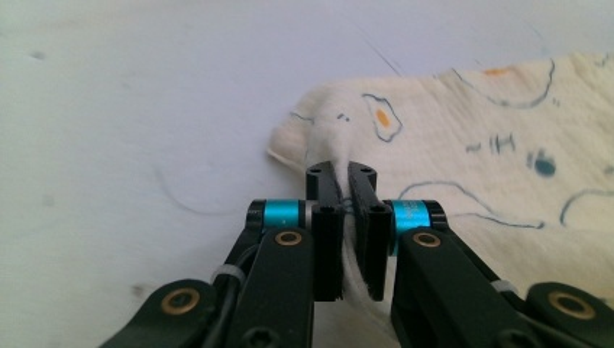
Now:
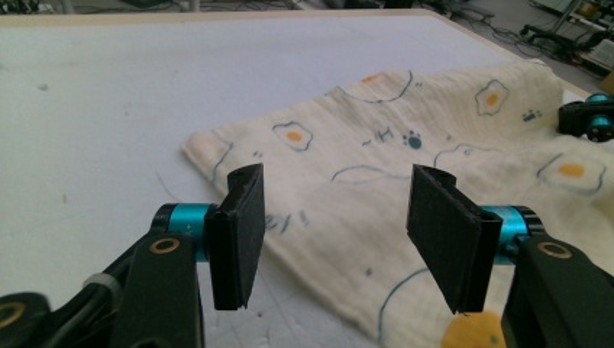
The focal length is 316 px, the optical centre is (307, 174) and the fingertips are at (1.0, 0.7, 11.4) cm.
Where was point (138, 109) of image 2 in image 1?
[139, 79]
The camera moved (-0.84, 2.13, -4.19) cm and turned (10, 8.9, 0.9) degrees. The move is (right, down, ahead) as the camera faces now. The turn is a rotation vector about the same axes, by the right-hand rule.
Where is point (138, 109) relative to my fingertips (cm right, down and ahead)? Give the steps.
In image 1: (139, 79)
Lens distortion: small
Corrected for the turn = (139, 79) rotated by (-10, -8.9, -0.9) degrees = (77, 133)
Shift in x = 77 - 138 = -61 px
Pixels from centre = 77 - 307 = -230 px
Depth = (focal length * move right - pixels from centre * move ahead) / shift = (316 * (-0.84) - (-230) * (-4.19)) / (-61) = (-265.44 - 963.7) / (-61) = -1229.14 / (-61) = 20.1 cm
Right of the camera = (x - centre x) * depth / focal length = (138 - 307) * 20.1 / 316 = -10.7 cm
Down from the camera = (y - centre y) * depth / focal length = (109 - 174) * 20.1 / 316 = -4.1 cm
Offset = (right, down, depth) - fingertips = (-10.7, -4.1, 20.1) - (1.0, 0.7, 11.4) = (-11.7, -4.8, 8.7) cm
Between the fingers? no
